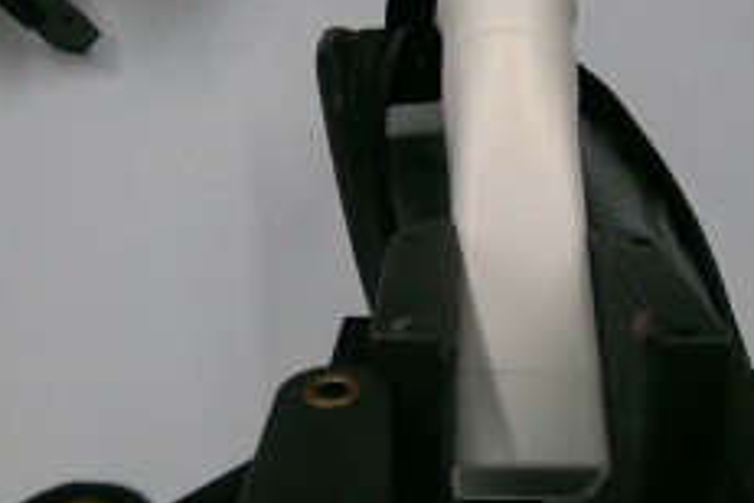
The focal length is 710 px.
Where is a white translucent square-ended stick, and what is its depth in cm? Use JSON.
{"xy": [530, 393], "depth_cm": 8.7}
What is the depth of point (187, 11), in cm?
31.2
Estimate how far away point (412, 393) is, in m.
0.073
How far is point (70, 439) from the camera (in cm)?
20.5
